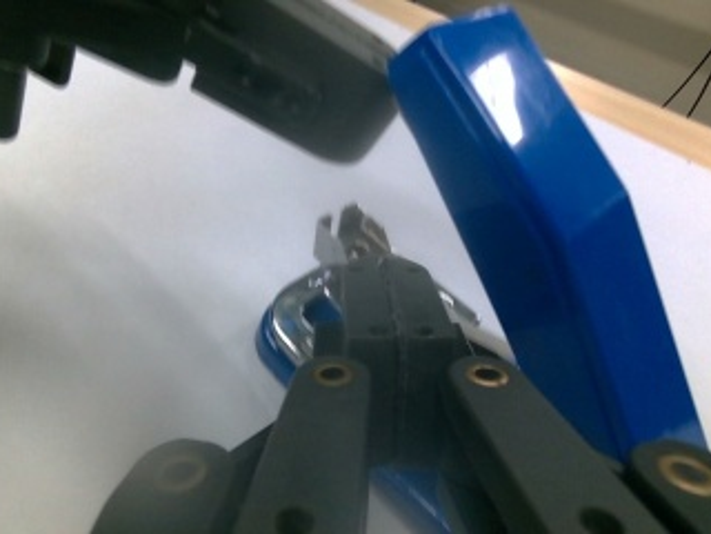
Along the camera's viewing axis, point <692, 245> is 0.205 m out.
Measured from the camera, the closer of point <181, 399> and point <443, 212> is point <181, 399>.
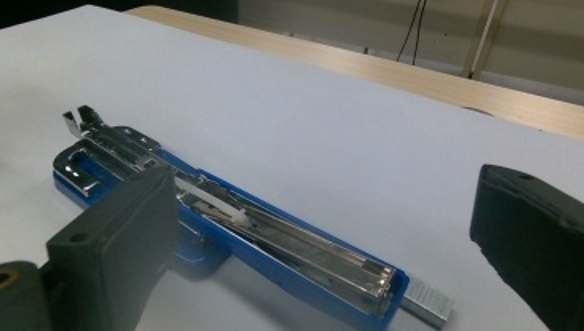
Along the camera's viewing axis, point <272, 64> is 0.346 m out.
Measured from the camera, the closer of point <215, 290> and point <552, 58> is point <215, 290>.
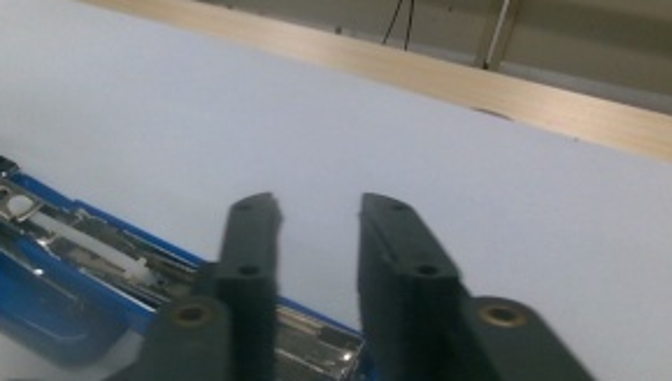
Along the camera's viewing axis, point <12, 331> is 0.151 m out.
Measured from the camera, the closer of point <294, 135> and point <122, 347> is point <122, 347>.
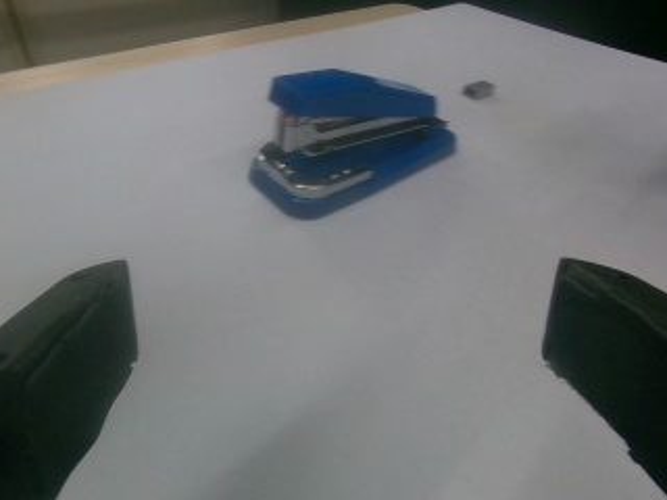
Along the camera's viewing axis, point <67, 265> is 0.193 m out.
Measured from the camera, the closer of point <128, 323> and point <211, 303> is point <128, 323>.
